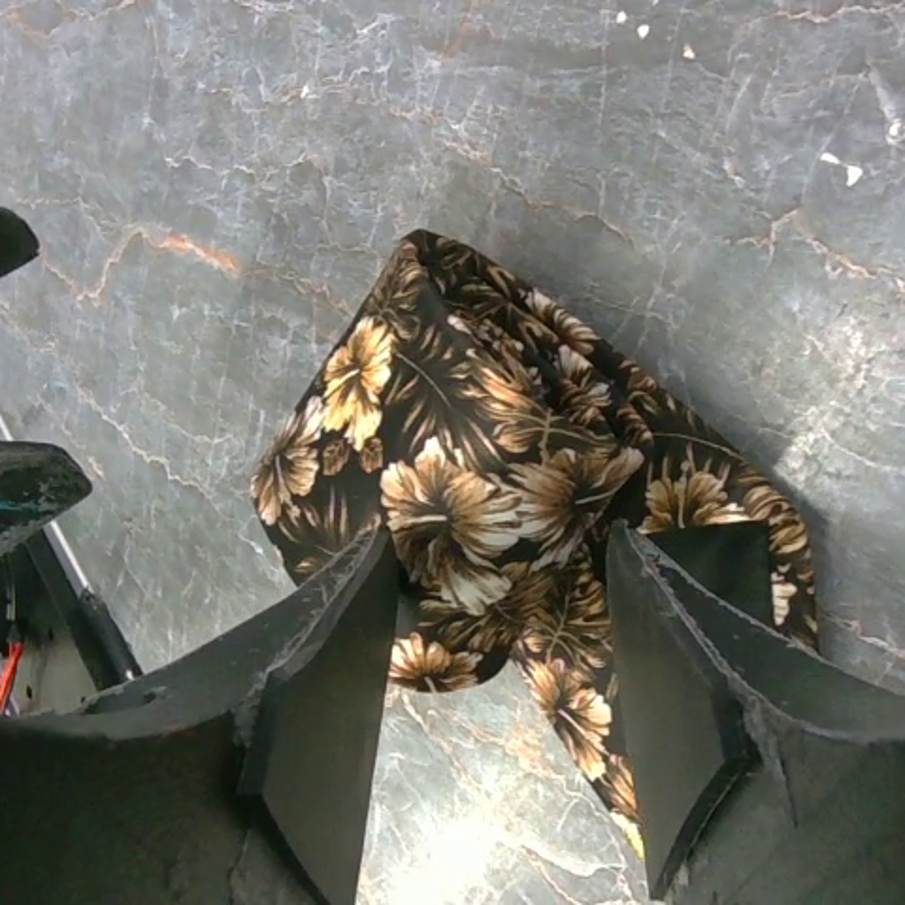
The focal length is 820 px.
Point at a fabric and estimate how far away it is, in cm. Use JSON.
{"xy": [481, 432], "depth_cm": 14.1}
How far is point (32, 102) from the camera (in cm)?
38.1
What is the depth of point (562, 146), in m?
0.196
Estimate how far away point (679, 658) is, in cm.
9.0
